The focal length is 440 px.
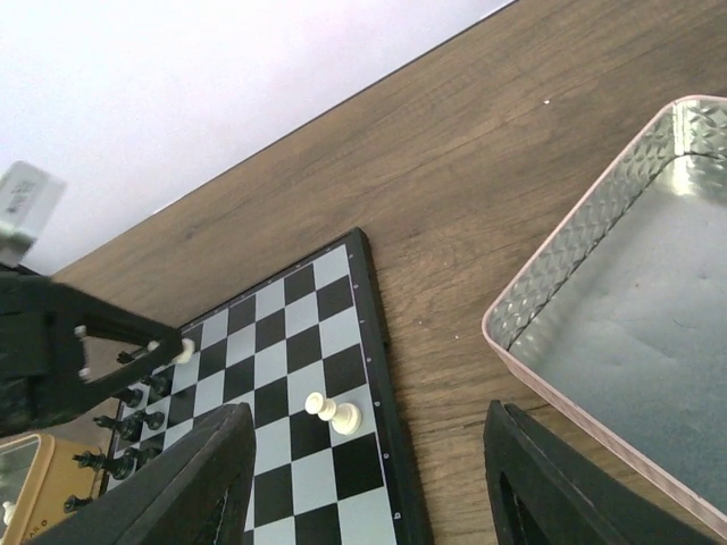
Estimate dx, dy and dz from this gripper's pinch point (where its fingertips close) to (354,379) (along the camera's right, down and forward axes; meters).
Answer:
(-0.006, 0.036, 0.197)

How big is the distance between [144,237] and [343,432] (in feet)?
1.619

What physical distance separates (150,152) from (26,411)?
0.510 m

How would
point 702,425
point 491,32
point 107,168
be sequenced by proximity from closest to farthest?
point 702,425 < point 491,32 < point 107,168

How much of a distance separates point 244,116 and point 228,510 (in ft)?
1.859

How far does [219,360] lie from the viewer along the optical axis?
1.233 feet

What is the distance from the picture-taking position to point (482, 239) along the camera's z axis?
319 mm

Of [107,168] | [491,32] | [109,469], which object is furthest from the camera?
[107,168]

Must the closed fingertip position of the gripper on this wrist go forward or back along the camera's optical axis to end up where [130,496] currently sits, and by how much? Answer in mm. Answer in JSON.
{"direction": "back", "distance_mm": 38}

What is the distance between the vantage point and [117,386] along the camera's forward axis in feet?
0.738

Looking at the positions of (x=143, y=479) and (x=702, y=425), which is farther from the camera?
(x=702, y=425)

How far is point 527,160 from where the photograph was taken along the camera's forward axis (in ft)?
1.097

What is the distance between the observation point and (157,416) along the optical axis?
372 millimetres

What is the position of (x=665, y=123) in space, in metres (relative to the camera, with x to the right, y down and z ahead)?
(0.168, -0.082, 0.242)

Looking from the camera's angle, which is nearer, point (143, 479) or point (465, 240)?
point (143, 479)

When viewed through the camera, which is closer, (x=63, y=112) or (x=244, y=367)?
(x=244, y=367)

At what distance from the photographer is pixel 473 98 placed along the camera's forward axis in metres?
0.406

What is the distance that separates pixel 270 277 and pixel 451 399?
201 mm

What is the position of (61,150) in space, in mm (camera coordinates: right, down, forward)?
(-408, -166, 598)

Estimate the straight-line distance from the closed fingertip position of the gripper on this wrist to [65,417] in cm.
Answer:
17.2

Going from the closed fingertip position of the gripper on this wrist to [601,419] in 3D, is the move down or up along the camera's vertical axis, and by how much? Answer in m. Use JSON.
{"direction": "down", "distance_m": 0.039}

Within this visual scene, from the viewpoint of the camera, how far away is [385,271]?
0.352 m

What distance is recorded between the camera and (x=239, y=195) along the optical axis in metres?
0.547

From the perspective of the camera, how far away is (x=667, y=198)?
258mm

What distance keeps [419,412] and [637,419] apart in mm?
117

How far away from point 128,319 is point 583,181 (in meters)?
0.297

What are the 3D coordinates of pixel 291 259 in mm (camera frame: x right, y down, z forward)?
(-67, -12, 424)
